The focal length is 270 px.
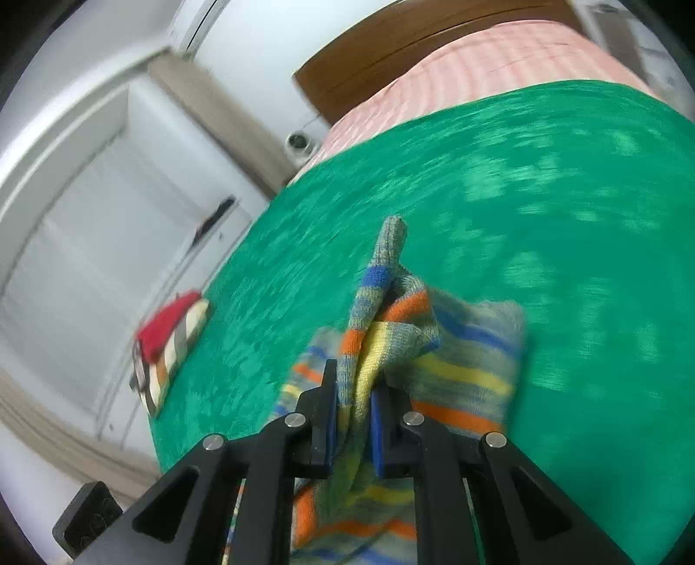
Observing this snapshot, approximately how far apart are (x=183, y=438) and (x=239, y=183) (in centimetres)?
228.1

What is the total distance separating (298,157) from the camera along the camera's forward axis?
1.90m

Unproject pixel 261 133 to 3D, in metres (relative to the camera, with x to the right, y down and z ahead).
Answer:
(-0.805, -1.477, 1.974)

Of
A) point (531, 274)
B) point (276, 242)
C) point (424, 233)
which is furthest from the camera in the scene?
point (276, 242)

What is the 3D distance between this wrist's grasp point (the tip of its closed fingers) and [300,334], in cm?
25.4

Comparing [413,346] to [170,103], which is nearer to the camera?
[413,346]

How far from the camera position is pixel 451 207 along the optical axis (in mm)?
342

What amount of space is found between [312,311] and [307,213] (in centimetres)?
39.9

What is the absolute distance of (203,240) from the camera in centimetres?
203.3

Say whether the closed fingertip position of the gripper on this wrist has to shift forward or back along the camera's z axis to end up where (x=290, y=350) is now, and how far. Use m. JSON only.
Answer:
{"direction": "forward", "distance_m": 0.235}

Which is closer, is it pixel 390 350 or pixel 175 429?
pixel 390 350

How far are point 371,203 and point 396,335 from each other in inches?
17.27

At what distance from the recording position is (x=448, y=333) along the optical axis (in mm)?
148

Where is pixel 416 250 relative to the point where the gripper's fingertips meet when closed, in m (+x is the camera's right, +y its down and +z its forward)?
(0.083, -0.098, 0.203)

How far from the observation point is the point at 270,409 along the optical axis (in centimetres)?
31.4

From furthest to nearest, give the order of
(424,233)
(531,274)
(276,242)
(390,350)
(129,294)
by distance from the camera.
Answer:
(129,294) → (276,242) → (424,233) → (531,274) → (390,350)

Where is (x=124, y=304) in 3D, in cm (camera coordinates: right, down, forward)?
(-230.3, 6.5, 200.2)

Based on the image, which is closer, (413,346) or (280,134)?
(413,346)

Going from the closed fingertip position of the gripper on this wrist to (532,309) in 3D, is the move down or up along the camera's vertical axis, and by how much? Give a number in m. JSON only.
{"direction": "up", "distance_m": 0.027}

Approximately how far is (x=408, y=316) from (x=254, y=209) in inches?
97.92

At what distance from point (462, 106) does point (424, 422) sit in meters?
0.84

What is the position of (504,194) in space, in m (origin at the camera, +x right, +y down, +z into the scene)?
(0.202, -0.137, 0.291)

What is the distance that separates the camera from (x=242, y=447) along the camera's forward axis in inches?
2.83

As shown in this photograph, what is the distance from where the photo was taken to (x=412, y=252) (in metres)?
0.34

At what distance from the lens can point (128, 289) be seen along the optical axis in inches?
79.60

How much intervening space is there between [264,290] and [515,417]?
0.51 m

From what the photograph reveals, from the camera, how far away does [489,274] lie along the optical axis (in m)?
0.24
